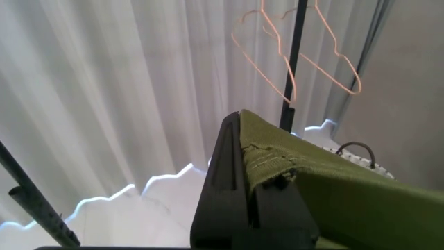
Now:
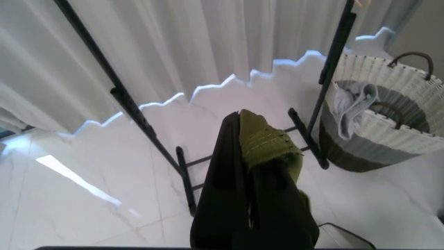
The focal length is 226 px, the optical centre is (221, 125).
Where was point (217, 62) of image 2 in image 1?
[173, 152]
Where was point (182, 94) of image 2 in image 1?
[133, 186]
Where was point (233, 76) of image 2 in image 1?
[191, 165]
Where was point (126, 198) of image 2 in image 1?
out of view
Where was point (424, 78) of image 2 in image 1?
[370, 166]
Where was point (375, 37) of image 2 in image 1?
[321, 127]
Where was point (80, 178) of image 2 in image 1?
out of view
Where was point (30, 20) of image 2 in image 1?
out of view
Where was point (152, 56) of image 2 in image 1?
[100, 146]
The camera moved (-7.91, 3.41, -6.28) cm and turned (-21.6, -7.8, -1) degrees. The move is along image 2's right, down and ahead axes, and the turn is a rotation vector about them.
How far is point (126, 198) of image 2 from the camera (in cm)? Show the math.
Match in image 1: out of view, so can't triangulate
Estimated depth ≈ 121.5 cm
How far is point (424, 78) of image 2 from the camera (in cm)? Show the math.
Match in image 1: (370, 166)
Lens distortion: small
Without the rotation = (370, 166) rotated by (21.6, 7.8, 1) degrees = (419, 83)
Parallax in x = 419 − 424 = -5 px, too small to triangulate
Estimated depth ≈ 87.6 cm
